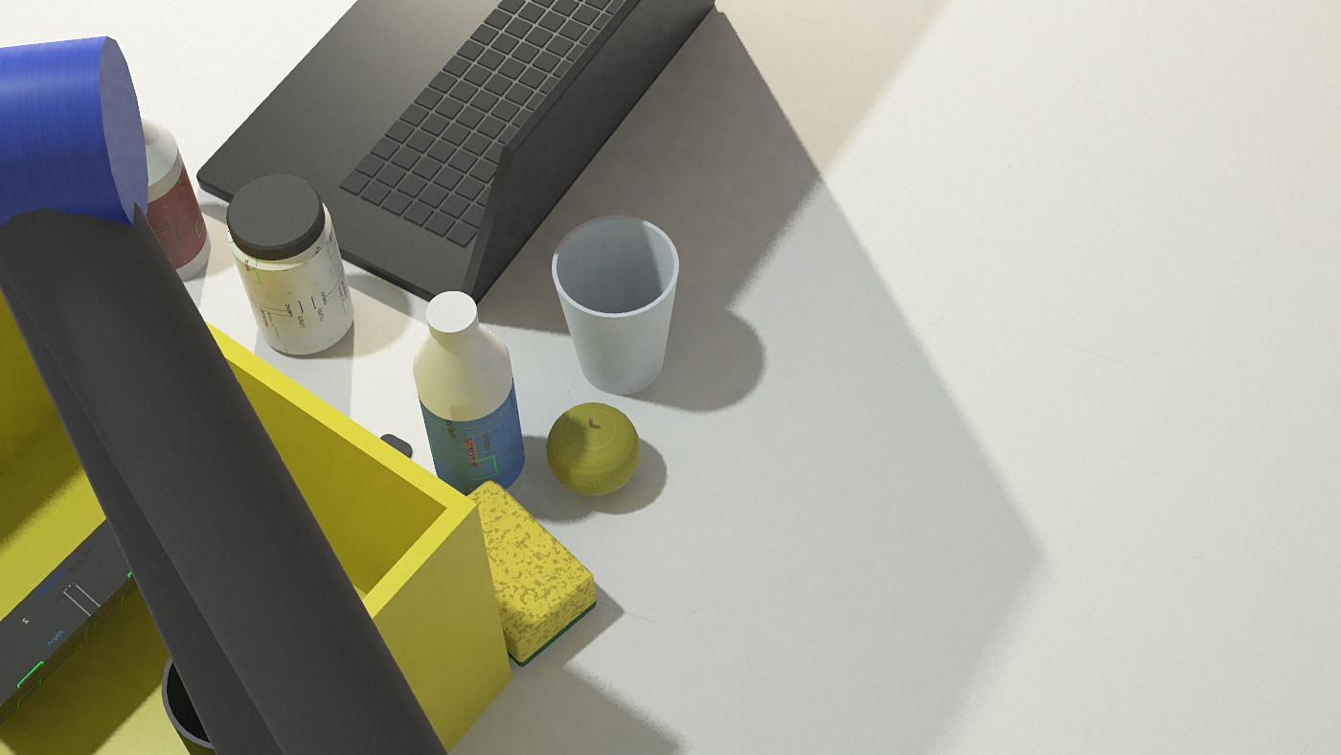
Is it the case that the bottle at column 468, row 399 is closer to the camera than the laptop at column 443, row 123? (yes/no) yes
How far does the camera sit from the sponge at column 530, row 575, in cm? approximately 119 cm
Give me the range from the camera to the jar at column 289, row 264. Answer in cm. approximately 124 cm
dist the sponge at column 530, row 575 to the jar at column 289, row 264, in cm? approximately 26 cm
